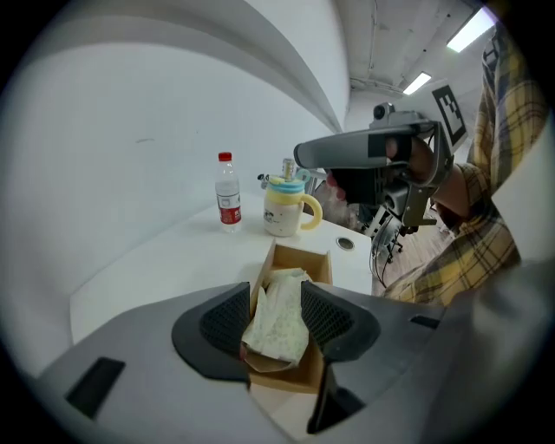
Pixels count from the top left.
At what distance from the camera does the point at (184, 179) appear? (in inches) Leave out the unit.
14.6
Which sits closer to the camera, the point at (353, 148) or the brown cardboard holder seen at (303, 257), in this frame?
point at (353, 148)
If I'm looking through this camera, how far away is the point at (265, 153)? (in inches) Leave out the unit.
28.7
How far is the brown cardboard holder seen at (303, 257) to the point at (184, 179)? (in inches) Leave out the unit.
17.3
Is the point at (289, 120) nearer the camera than the point at (164, 196) is? True or false?
False
I'd like to know which is nearer the camera: the point at (162, 264) or the point at (343, 219).
point at (162, 264)
